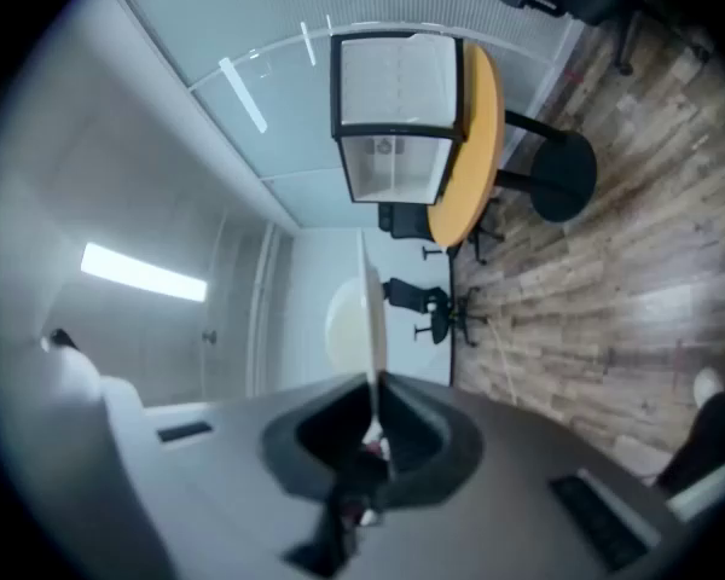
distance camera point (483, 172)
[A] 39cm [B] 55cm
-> A
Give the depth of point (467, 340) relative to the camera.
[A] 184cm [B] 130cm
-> A
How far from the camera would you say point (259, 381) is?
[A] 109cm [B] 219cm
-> B
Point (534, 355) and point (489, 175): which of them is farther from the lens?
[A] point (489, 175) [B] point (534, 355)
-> B
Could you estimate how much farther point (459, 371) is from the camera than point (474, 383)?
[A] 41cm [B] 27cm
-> A
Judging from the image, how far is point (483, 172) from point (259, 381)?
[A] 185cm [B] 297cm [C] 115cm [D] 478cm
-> B
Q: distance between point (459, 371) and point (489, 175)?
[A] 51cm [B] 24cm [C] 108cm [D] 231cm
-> D
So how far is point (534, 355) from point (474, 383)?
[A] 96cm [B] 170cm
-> A
